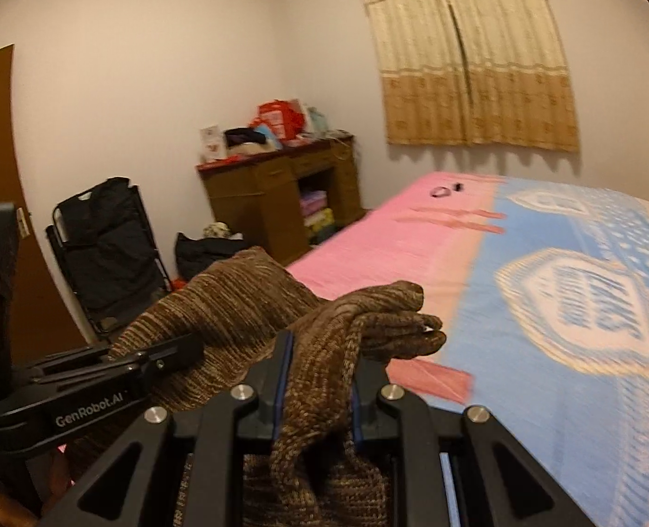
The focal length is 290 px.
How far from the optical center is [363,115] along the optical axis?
1987 mm

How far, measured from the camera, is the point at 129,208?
3.868ft

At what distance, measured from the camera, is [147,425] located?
57 mm

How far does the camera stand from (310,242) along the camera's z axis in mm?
1941

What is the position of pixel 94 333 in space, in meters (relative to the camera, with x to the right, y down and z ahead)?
(-1.208, 0.366, 1.111)

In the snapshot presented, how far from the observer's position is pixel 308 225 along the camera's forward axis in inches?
74.79

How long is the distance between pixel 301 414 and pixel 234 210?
5.459ft

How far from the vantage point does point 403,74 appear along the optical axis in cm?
163.4

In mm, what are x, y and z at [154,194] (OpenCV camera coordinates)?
(-974, -403, 1398)

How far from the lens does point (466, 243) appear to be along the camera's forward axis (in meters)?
0.478

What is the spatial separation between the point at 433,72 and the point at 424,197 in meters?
1.378

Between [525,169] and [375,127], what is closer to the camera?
[525,169]

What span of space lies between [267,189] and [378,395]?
4.971ft

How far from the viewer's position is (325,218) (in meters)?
2.050

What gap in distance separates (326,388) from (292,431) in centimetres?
1.8

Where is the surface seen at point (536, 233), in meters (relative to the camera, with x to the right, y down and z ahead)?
(0.439, -0.064, 0.471)

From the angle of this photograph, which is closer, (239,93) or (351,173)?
(239,93)

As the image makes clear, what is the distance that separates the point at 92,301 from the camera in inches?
41.24

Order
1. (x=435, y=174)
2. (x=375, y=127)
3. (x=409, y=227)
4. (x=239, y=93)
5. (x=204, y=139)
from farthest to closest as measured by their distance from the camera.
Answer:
(x=375, y=127) > (x=239, y=93) > (x=204, y=139) > (x=435, y=174) > (x=409, y=227)

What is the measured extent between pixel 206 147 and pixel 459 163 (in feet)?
5.541

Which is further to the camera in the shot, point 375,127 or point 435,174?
point 375,127

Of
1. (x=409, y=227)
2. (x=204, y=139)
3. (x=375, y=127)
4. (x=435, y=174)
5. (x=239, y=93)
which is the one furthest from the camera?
(x=375, y=127)

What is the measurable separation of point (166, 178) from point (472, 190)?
1560 mm
